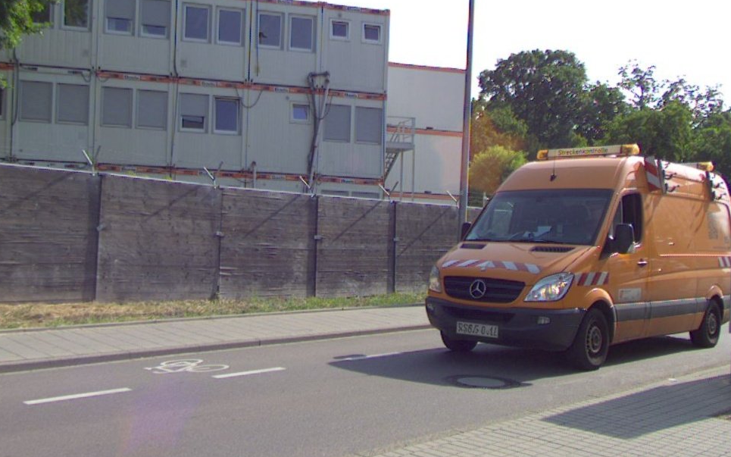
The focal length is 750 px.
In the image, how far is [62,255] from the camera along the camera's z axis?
11.2 metres

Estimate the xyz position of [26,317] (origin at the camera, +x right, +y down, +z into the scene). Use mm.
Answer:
(-4685, 1182, 9860)

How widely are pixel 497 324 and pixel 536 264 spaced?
78cm

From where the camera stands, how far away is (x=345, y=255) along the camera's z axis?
52.6 feet

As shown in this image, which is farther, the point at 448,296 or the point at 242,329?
the point at 242,329

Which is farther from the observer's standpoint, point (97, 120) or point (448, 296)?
point (97, 120)

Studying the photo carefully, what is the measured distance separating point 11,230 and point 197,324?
10.2 feet

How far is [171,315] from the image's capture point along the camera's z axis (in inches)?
441

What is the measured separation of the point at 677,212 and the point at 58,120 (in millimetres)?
17850

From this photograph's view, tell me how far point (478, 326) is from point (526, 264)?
0.88m

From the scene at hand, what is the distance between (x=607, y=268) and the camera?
912 cm

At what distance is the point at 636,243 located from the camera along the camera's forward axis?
9.33 metres

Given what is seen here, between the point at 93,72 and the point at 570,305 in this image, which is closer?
the point at 570,305

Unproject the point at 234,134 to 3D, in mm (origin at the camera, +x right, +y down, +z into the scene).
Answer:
(-4274, -2927, 24053)

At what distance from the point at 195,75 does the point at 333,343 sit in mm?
15774

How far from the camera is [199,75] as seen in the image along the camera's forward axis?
23625 millimetres

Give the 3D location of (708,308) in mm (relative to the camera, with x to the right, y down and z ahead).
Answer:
(4762, 1076, 11402)

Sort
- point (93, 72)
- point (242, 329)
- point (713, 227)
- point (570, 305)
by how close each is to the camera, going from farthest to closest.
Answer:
point (93, 72) → point (713, 227) → point (242, 329) → point (570, 305)

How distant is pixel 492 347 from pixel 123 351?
15.9 feet

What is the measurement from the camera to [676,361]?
9846 mm

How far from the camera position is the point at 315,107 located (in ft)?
82.1

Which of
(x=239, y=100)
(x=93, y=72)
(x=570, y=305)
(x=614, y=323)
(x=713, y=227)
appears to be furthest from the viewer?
(x=239, y=100)

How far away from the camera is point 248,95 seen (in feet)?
79.4
